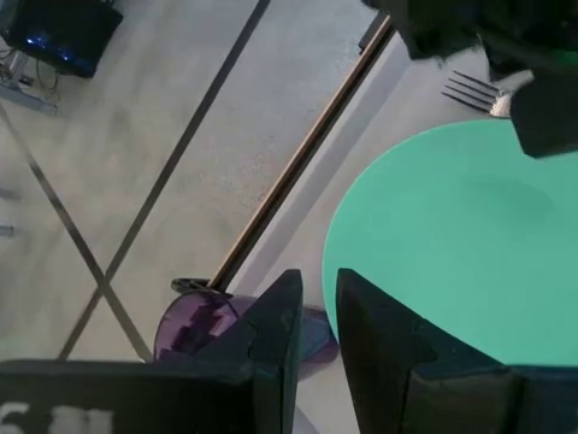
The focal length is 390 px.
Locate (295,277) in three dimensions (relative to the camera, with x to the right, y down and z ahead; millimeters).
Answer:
(2, 15, 98)

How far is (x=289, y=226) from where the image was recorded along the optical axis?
422mm

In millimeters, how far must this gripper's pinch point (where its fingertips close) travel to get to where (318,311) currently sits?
285

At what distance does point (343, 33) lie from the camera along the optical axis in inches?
59.24

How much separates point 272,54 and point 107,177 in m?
1.248

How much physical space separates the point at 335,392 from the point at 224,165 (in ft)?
4.803

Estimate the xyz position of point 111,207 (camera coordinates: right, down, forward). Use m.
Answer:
(-1.025, -0.052, 2.212)

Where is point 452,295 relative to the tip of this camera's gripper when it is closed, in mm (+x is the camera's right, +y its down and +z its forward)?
(131, 47, 223)

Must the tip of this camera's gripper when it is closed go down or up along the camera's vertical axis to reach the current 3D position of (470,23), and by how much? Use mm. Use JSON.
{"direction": "up", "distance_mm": 115}

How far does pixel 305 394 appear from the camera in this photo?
39.4cm

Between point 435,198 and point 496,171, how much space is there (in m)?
0.052

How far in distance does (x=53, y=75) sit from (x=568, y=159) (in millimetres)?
3359

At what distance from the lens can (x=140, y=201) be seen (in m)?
2.064

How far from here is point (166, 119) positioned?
2.030m

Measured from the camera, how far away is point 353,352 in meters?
0.087

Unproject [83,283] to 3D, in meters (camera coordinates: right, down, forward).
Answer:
(-1.221, 0.397, 2.267)

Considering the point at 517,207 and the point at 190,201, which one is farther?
the point at 190,201

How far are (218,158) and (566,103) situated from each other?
1.657m

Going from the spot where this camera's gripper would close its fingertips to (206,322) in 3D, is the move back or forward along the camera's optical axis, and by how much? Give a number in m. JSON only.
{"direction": "forward", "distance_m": 0.168}

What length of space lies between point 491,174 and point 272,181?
1281 millimetres

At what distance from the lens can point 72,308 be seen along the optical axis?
90.39 inches

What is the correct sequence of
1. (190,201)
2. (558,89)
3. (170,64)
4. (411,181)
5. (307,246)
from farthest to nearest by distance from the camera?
(170,64)
(190,201)
(307,246)
(411,181)
(558,89)

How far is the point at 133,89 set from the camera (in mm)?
2237

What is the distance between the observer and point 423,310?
0.342 metres

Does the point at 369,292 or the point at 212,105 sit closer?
the point at 369,292

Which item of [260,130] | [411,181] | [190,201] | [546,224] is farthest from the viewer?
[190,201]

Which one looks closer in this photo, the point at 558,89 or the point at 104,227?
the point at 558,89
